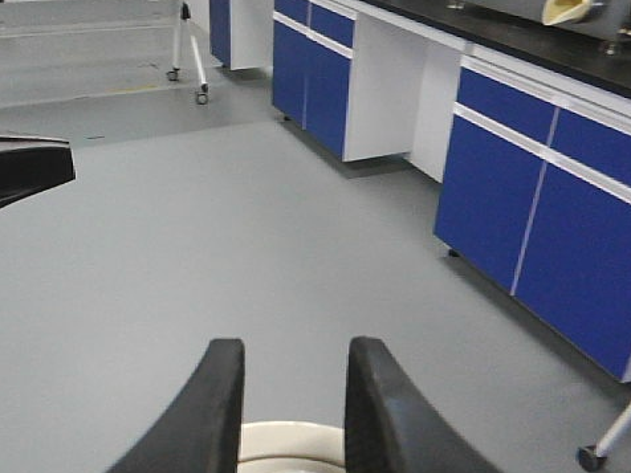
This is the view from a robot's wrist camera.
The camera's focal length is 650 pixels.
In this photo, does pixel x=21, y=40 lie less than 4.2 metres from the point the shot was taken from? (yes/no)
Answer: Yes
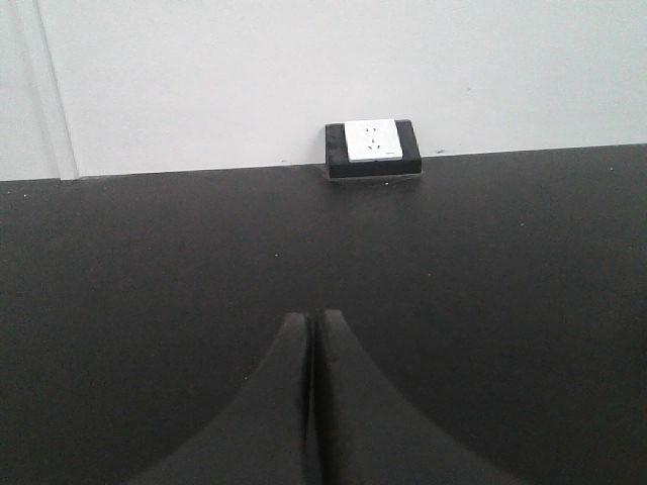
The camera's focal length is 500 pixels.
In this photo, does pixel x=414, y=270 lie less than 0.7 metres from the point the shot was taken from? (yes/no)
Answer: Yes
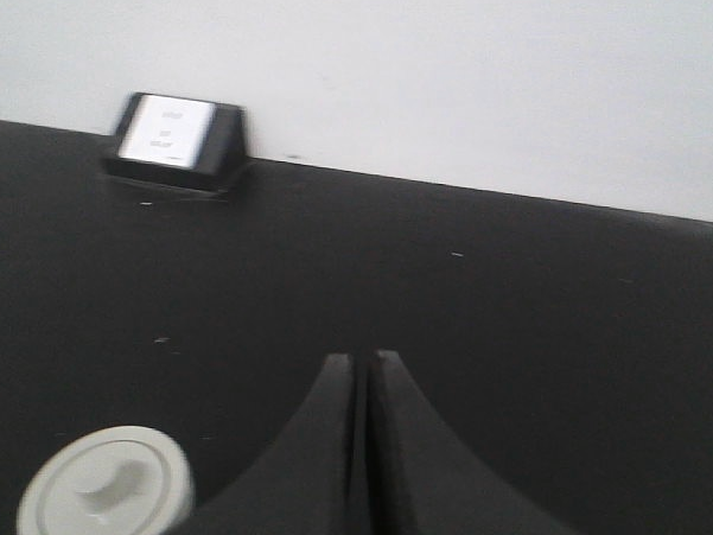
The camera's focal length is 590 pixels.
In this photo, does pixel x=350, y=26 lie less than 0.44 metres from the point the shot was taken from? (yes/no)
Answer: No
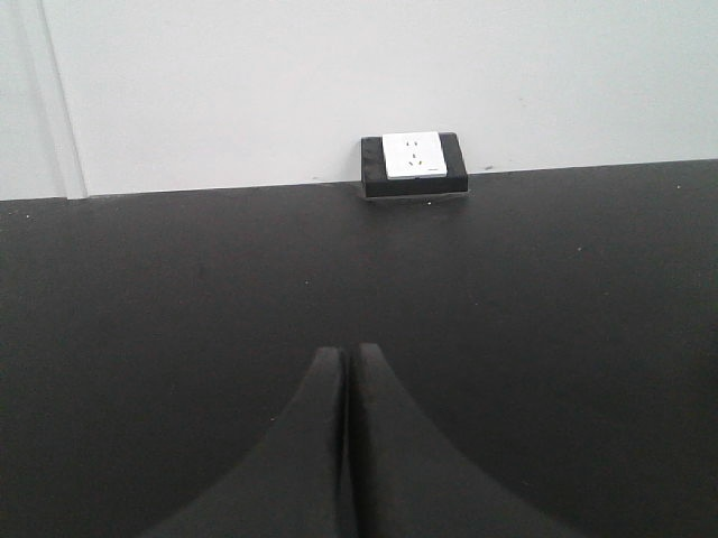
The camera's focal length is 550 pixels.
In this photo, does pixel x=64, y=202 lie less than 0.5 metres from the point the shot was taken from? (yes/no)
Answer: No
